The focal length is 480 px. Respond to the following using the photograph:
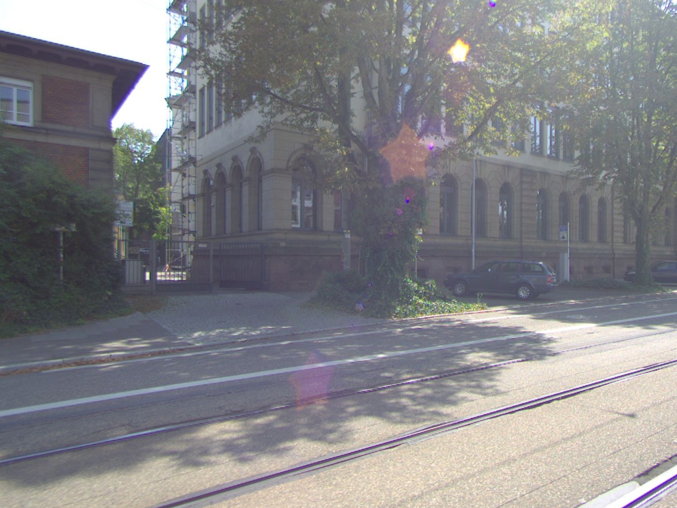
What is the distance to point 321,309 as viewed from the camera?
1312 centimetres

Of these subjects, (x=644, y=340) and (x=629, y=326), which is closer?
(x=644, y=340)

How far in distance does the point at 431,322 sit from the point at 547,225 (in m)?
20.4

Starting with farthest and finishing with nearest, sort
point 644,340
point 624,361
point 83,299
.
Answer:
point 83,299
point 644,340
point 624,361

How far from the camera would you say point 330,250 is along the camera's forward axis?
20.6 metres

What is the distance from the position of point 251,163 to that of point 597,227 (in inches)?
954

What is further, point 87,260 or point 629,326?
point 87,260

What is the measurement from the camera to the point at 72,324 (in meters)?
10.8

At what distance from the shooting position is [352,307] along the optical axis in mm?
13481

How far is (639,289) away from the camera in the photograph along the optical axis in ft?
65.4

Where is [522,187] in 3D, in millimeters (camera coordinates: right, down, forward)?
(10357, -3604, 26351)

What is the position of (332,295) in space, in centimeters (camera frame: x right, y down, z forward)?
(-15, 120, 1466)

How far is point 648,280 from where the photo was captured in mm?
22539

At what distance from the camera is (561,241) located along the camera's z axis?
28.7m

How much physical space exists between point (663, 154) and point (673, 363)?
901 inches

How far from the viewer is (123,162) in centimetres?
5982

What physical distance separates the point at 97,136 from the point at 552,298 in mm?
15968

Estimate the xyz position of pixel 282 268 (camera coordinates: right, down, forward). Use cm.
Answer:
(-215, 56, 1932)

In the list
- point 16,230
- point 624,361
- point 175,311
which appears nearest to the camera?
point 624,361

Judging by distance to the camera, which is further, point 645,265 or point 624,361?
point 645,265

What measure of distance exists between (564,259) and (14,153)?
23.2 meters

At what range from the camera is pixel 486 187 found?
25113mm

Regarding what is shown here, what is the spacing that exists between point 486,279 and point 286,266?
311 inches
